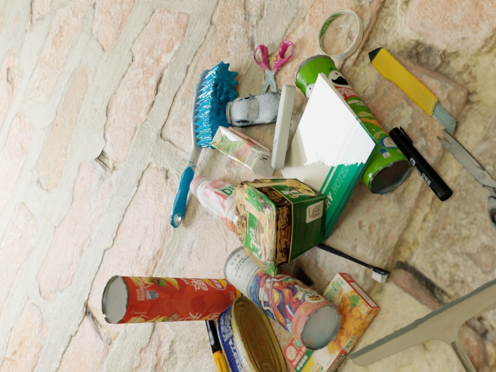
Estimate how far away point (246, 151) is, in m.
0.929
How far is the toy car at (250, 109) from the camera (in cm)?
96.6
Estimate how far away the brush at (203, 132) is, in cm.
102.9
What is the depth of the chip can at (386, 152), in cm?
81.9
